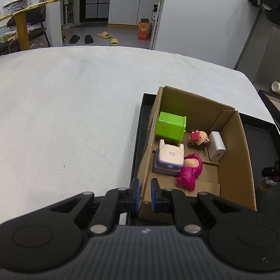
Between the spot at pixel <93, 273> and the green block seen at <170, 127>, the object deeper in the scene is the green block seen at <170, 127>.
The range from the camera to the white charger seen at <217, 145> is 26.5 cm.
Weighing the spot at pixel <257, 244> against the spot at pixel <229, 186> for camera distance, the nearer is the spot at pixel <257, 244>.
